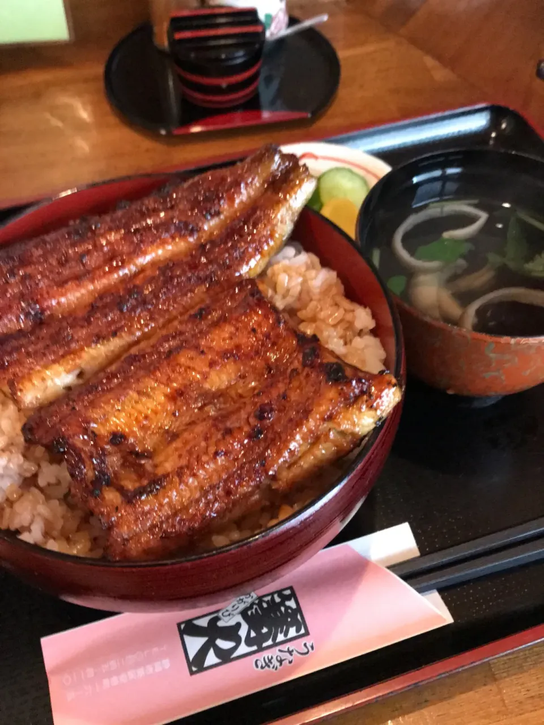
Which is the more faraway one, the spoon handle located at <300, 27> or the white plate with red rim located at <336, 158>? Comparing the white plate with red rim located at <336, 158> and the spoon handle located at <300, 27>, the more distant object is the spoon handle.
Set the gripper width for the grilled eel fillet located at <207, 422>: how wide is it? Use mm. The width of the grilled eel fillet located at <207, 422> is 75 millimeters.
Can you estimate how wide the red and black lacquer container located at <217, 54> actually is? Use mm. The real width of the red and black lacquer container located at <217, 54> is roughly 58 millimeters.
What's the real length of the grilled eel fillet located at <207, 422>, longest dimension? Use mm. Tip to tip, the grilled eel fillet located at <207, 422> measures about 126 millimeters.
